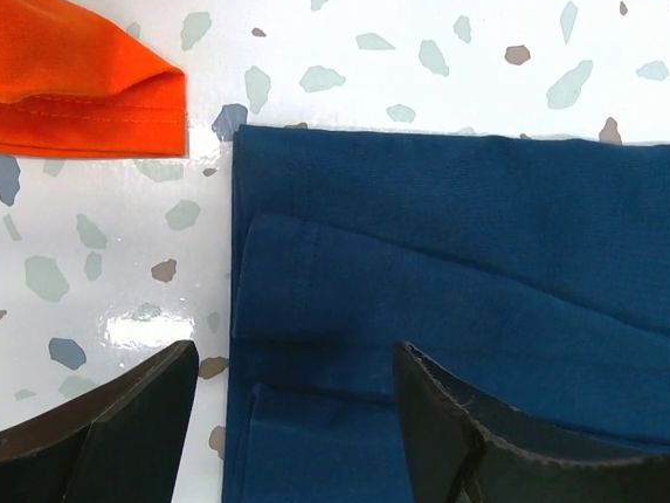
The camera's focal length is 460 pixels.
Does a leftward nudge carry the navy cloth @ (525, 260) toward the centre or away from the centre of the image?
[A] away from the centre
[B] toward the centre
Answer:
[B]
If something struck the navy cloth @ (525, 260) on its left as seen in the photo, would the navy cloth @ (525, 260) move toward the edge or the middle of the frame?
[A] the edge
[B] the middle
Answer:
[A]
